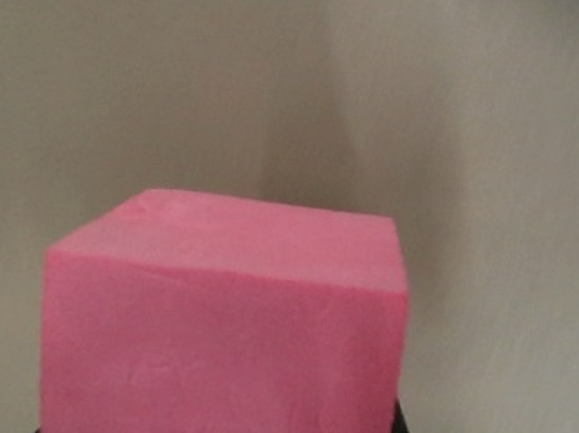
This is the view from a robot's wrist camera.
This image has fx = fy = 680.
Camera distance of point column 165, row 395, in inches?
4.6
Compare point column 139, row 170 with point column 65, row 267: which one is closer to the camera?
point column 65, row 267
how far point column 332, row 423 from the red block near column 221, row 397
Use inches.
0.7
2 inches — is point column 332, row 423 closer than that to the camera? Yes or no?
no
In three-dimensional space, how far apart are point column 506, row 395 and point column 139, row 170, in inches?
4.6
